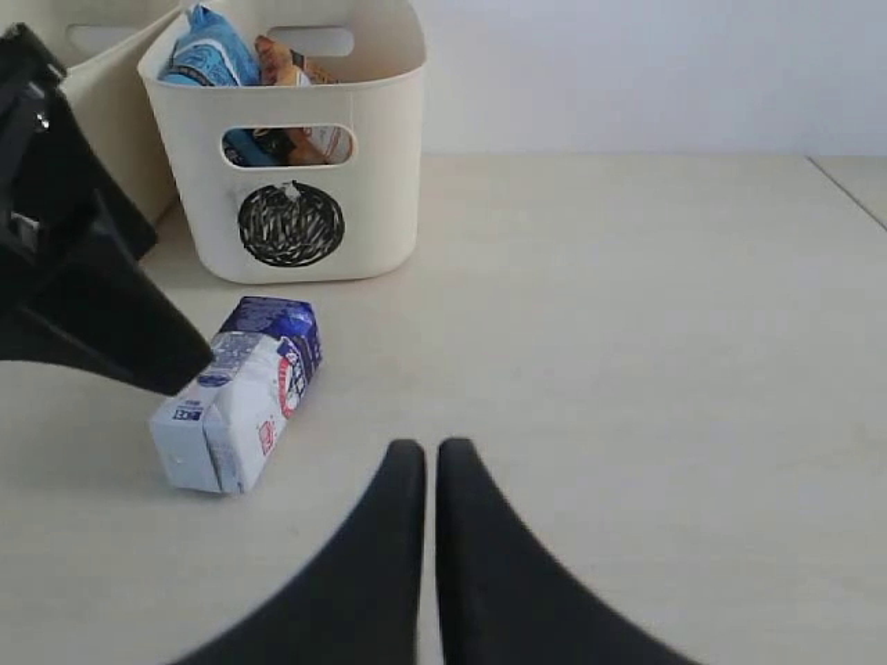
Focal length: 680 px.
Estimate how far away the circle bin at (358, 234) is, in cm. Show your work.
True size ~ 15.8 cm
Edges: (164, 142), (420, 142)
Size in pixels = 420 - 164 = 256 px
Depth = focal length * true size / size in pixels = 680 * 15.8 / 256 = 42.0 cm
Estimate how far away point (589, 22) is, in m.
0.595
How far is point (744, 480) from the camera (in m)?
0.342
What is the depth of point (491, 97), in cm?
63.6
